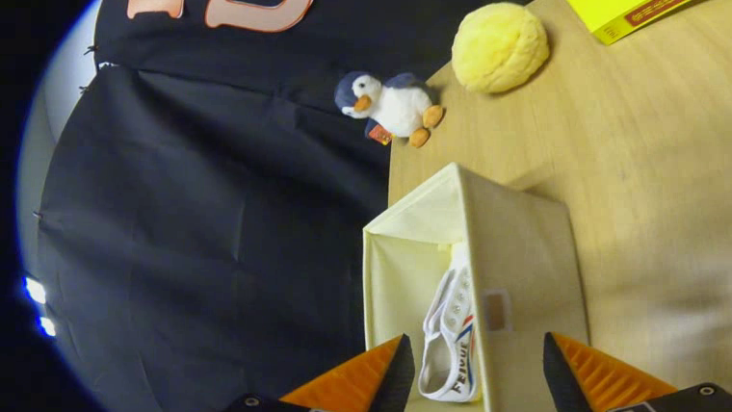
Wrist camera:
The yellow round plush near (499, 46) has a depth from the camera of 0.341 m.
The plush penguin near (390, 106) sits 0.589 m from the camera.
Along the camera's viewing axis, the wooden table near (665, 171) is 0.201 m out.
